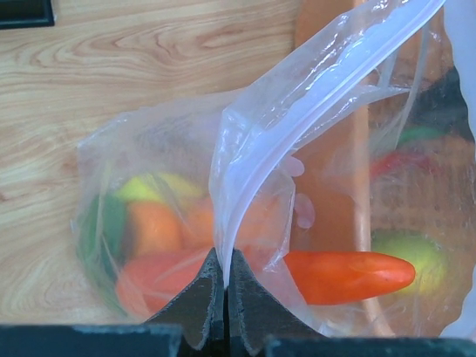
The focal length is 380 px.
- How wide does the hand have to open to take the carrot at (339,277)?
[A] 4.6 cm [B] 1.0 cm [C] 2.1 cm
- C
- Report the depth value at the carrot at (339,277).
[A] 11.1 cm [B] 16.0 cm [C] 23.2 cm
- B
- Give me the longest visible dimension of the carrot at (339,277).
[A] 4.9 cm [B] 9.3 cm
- A
